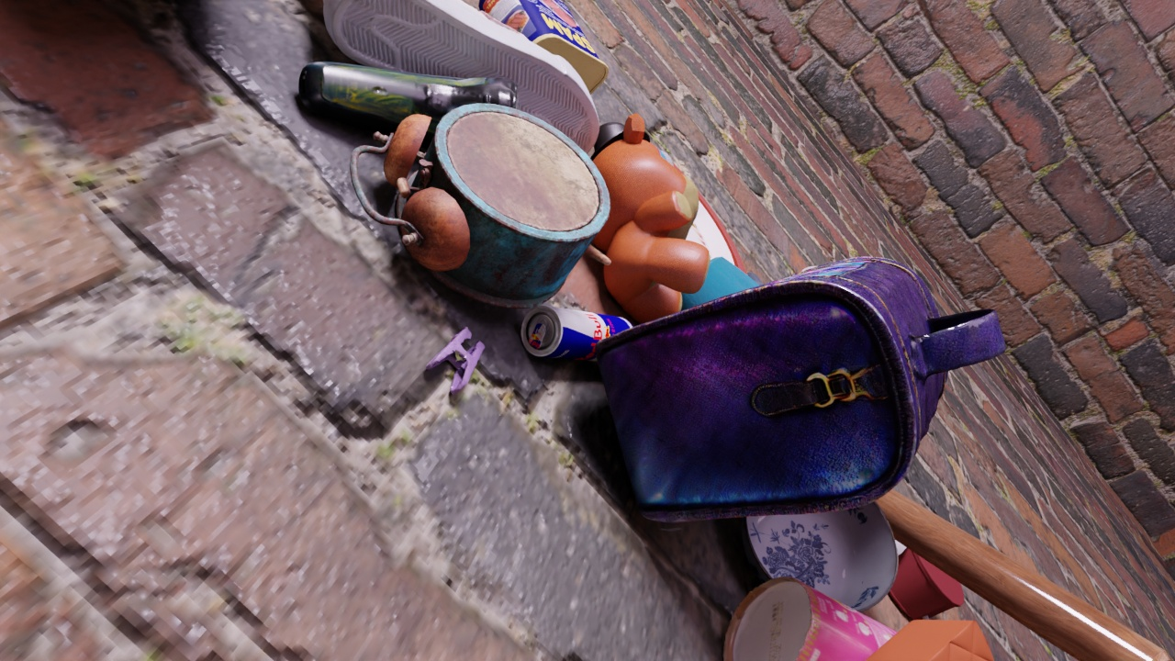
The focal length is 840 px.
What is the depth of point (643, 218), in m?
0.626
